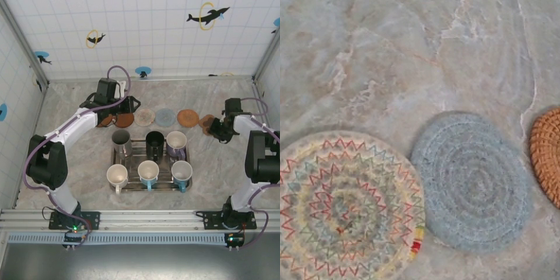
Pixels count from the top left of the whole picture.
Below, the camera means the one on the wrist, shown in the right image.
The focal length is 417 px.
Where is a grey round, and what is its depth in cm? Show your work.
Position in the image: (471, 183)
Edges: (456, 111), (490, 250)
Size in the image = √((490 - 456)² + (250 - 111)²) = 143 px
True size ≈ 11.0 cm
Depth = focal length × true size / size in the image = 417 × 11.0 / 143 = 32.1 cm
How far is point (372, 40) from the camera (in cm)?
31.5
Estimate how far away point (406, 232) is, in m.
0.270
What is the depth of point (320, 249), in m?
0.245
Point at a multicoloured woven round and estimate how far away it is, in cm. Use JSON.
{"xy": [340, 211], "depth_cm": 25.8}
